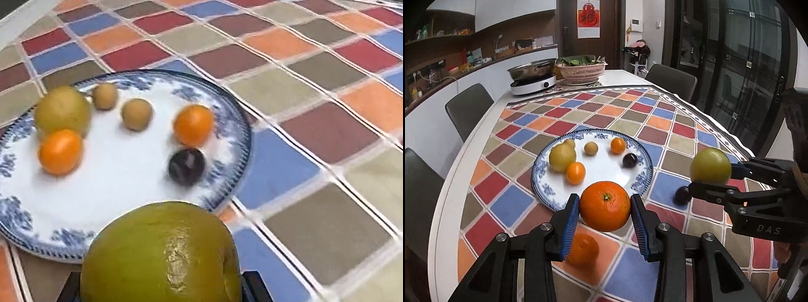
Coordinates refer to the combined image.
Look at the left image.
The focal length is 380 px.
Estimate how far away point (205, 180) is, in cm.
26.0
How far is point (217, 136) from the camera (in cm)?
29.1
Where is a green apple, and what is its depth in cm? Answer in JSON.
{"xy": [161, 285], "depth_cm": 8.7}
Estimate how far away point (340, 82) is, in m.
0.344
